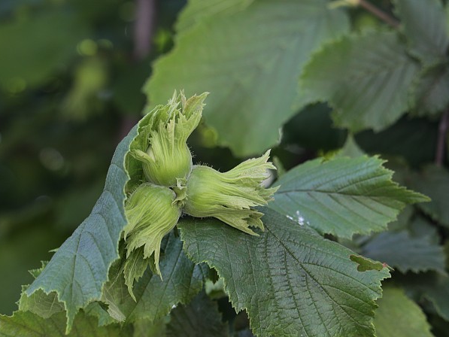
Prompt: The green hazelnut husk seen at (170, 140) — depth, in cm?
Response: 38.2 cm

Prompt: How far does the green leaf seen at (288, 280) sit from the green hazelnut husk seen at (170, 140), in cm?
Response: 7.5 cm

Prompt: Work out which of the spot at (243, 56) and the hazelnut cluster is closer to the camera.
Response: the hazelnut cluster

